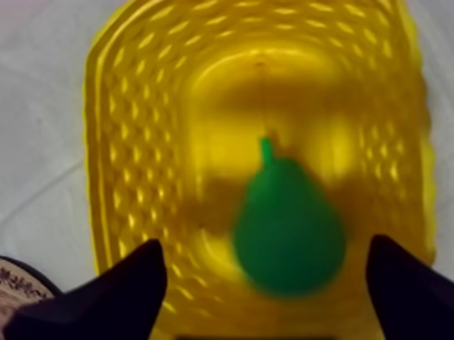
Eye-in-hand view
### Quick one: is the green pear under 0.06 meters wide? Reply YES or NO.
NO

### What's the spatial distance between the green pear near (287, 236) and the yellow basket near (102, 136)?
0.144 meters

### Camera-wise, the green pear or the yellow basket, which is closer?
the yellow basket

